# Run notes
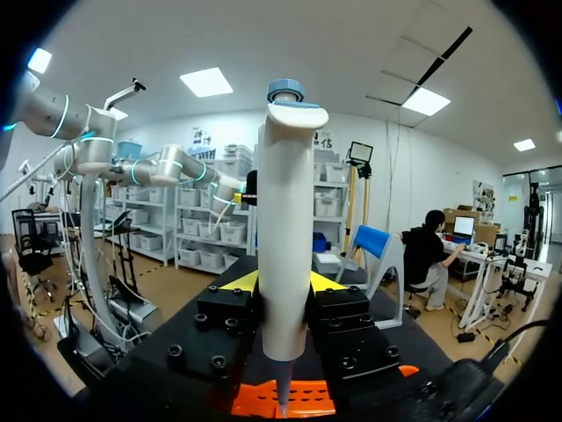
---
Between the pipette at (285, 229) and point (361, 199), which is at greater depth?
point (361, 199)
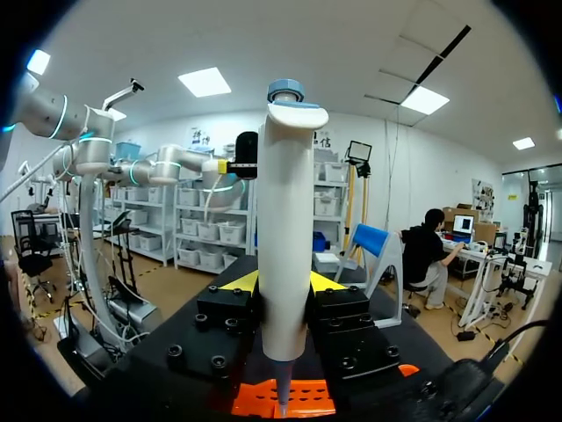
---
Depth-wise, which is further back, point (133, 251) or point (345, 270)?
point (133, 251)
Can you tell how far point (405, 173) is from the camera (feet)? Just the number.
8.6
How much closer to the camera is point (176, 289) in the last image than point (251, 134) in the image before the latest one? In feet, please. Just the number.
3.4
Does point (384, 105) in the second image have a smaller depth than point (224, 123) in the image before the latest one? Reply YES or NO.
YES.
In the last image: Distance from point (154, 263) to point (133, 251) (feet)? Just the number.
2.8
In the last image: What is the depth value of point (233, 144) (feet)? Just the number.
7.6
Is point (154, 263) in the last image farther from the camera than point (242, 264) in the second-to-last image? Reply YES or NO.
YES.
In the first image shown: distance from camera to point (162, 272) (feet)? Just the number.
7.0
